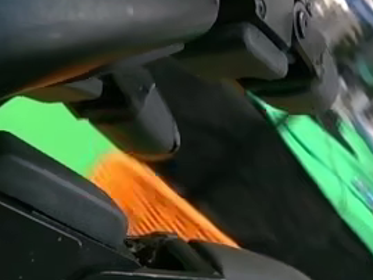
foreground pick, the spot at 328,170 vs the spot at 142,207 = spot at 142,207
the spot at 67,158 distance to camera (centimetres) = 56.9
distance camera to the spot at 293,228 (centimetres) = 103.1
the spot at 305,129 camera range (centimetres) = 113.7
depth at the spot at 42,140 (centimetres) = 56.2
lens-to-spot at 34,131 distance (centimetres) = 56.5
